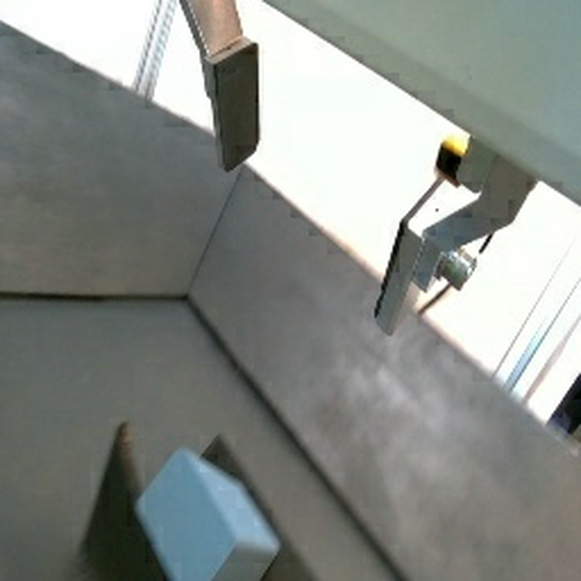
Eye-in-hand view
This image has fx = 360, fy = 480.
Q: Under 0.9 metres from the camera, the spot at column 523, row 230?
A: Yes.
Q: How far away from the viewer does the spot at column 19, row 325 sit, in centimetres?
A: 32.0 centimetres.
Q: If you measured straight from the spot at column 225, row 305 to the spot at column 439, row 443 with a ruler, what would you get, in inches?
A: 11.5 inches.
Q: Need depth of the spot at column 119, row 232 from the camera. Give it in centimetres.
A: 42.6 centimetres.
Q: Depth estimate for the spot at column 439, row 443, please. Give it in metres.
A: 0.383 metres.
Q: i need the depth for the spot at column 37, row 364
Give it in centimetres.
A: 30.2 centimetres.
